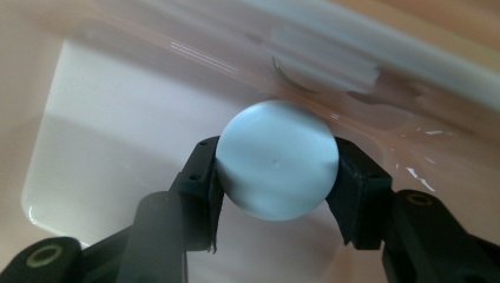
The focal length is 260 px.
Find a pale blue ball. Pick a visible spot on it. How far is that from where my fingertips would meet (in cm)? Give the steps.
Where the fingertips would meet: at (269, 156), depth ≈ 11.2 cm
Pale blue ball: at (277, 159), depth ≈ 7.9 cm
Forward = object depth − fingertip depth = 7.9 − 11.2 = -3.3 cm
Right of the fingertips ≈ 0.0 cm
Down from the fingertips ≈ -0.1 cm
Straight-line distance = √(forward² + right² + down²) = √((-3.3)² + 0.0² + (-0.1)²) = 3.3 cm
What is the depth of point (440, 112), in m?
0.142
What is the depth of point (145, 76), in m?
0.150
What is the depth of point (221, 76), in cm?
14.6
